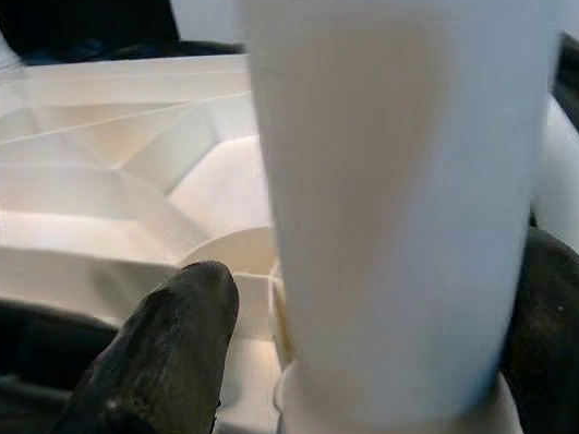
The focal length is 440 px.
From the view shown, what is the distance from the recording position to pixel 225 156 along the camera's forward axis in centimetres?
33.8

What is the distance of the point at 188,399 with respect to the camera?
66 mm

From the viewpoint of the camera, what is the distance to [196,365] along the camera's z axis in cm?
6.9

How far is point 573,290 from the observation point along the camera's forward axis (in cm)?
6.5

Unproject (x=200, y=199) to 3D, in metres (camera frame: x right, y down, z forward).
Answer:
(-0.057, -0.012, 0.286)

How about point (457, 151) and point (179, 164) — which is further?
point (179, 164)

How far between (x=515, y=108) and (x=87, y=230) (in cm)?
24.5

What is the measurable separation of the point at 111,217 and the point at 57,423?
0.212m

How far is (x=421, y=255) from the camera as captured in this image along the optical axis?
0.059m

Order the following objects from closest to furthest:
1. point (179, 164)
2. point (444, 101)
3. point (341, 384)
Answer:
1. point (444, 101)
2. point (341, 384)
3. point (179, 164)

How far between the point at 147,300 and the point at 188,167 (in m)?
0.251

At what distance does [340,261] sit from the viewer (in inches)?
2.44

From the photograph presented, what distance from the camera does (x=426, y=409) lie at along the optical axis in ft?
0.241

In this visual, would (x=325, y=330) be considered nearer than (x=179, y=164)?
Yes

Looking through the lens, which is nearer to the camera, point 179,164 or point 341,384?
point 341,384

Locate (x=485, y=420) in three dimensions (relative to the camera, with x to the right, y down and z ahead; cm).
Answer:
(3.3, 3.4, 7.4)

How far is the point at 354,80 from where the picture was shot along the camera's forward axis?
52mm

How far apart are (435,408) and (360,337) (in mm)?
20

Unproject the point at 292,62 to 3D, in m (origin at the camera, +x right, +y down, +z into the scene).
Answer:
(0.000, -0.019, 0.054)

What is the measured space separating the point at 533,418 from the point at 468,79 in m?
0.050

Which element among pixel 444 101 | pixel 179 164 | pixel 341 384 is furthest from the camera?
pixel 179 164

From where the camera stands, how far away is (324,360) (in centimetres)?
7.3

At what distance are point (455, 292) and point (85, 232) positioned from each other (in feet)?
0.767
